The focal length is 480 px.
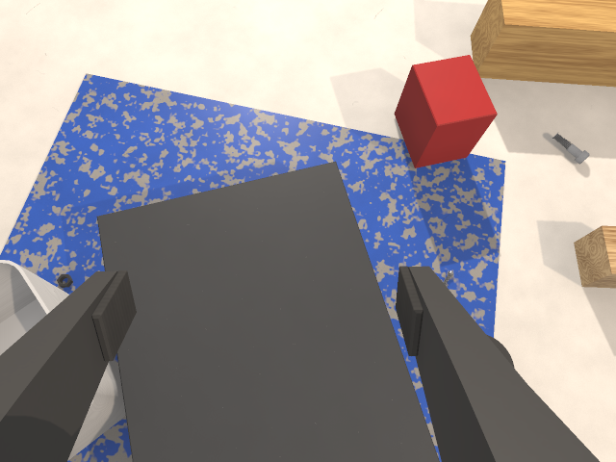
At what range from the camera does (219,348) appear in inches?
12.83

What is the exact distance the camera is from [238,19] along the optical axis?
0.50 m

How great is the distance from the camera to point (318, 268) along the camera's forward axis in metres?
0.35

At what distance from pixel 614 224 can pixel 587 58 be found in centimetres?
16.0

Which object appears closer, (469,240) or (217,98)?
(469,240)

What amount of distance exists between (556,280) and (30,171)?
46.9 centimetres

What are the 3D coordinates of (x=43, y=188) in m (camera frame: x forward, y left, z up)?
(0.420, 0.230, 0.037)

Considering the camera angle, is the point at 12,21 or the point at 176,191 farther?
the point at 12,21

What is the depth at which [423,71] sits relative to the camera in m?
0.40

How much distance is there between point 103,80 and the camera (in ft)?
1.52

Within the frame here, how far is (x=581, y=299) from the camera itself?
41.0 centimetres

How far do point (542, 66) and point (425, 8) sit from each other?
0.453 feet

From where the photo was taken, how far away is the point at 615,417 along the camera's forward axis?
37.7 cm

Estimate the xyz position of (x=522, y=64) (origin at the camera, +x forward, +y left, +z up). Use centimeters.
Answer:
(47.0, -20.8, 16.1)

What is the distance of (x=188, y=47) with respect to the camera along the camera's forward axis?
0.48 m

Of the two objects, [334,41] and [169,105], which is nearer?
[169,105]

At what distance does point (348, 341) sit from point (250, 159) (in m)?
0.20
